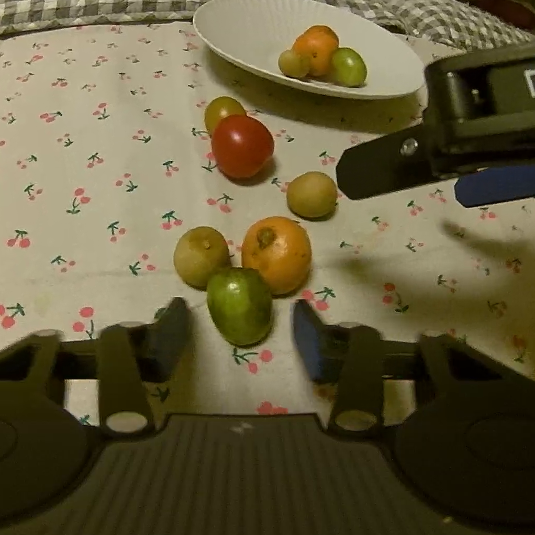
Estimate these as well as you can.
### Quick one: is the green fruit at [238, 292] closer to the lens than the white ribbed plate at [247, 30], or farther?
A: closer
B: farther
A

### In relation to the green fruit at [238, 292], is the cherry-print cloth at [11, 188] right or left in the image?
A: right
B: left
B

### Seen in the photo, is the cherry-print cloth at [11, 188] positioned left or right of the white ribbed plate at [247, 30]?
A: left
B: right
A

